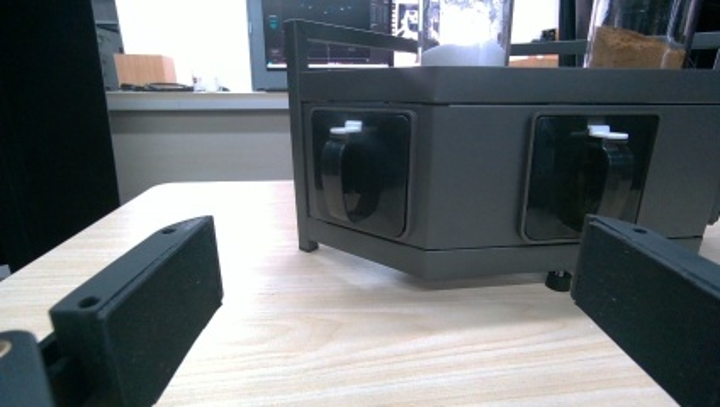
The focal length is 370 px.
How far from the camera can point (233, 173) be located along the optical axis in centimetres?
165.0

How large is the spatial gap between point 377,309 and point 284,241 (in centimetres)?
13.0

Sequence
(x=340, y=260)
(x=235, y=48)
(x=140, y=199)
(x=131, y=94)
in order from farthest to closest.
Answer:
(x=235, y=48), (x=131, y=94), (x=140, y=199), (x=340, y=260)

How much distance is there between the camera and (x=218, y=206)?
0.424 metres

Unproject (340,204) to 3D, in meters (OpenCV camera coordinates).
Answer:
(-0.012, 0.000, 0.222)

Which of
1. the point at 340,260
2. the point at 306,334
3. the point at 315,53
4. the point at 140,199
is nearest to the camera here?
the point at 306,334

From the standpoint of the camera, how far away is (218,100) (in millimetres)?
1540

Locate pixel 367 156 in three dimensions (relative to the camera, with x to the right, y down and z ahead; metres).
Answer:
(0.004, -0.028, 0.221)

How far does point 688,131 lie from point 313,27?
0.816 feet

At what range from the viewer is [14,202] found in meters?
1.116

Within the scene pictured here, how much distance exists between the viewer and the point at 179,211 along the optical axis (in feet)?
1.328

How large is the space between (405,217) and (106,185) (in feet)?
4.538

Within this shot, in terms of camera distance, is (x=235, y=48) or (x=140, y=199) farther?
(x=235, y=48)

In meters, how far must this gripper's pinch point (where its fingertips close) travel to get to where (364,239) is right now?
0.137

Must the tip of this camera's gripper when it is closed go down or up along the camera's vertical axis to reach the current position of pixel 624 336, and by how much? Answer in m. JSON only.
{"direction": "down", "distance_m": 0.022}

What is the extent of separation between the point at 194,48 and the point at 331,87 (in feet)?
13.645

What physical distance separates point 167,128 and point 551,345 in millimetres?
1682

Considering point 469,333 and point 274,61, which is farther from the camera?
point 274,61

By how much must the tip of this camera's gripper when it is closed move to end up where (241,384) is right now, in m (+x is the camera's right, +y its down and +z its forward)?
(-0.062, 0.072, 0.049)

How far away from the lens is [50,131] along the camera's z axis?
1156mm

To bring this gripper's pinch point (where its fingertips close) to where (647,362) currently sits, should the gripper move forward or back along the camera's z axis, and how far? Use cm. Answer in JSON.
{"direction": "back", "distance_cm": 3.9}

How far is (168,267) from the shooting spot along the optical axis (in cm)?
7.4

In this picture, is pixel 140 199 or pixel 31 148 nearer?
pixel 140 199

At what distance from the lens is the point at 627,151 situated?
0.653ft

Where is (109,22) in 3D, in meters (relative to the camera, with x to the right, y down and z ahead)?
(-2.661, -1.928, 3.883)

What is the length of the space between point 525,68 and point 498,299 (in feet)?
0.455

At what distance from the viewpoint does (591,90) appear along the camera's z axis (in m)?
0.208
